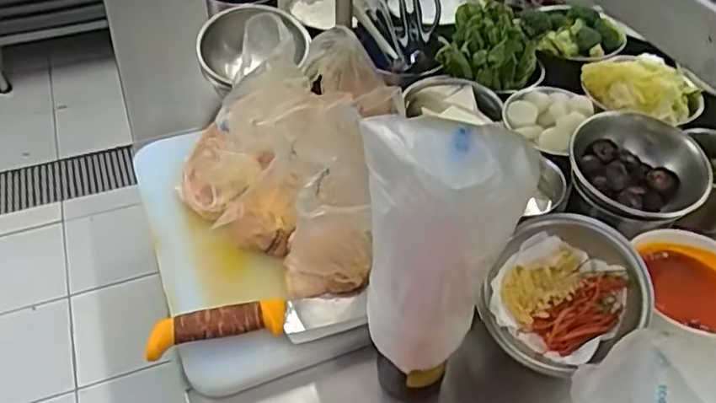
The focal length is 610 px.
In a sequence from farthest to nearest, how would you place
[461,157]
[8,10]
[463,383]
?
1. [8,10]
2. [463,383]
3. [461,157]

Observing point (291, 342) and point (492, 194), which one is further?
point (291, 342)

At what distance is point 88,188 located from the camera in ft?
7.887

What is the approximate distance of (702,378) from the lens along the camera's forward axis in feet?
1.377

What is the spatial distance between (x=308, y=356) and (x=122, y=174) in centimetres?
197.8

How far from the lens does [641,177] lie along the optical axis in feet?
2.442

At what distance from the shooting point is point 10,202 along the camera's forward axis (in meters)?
2.256

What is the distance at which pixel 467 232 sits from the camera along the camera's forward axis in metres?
0.447

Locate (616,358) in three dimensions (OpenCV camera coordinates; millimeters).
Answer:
(189, 115, 450)

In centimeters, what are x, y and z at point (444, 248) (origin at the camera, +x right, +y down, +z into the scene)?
(6.4, 3.5, 45.5)

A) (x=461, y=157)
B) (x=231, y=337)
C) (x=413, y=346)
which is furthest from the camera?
(x=231, y=337)

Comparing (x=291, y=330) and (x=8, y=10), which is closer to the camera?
(x=291, y=330)

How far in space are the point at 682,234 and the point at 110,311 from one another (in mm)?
1629

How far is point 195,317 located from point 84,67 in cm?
231.8

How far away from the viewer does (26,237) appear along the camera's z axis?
6.579 ft

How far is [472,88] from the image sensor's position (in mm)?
840

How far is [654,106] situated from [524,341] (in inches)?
15.02

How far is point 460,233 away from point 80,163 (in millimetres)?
2262

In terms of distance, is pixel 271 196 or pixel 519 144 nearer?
pixel 519 144

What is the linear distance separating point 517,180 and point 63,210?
194.0 centimetres

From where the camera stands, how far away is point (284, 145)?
25.67 inches

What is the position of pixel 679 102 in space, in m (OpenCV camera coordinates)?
(0.430, -0.133, 0.821)

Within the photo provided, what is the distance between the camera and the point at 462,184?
0.431 metres
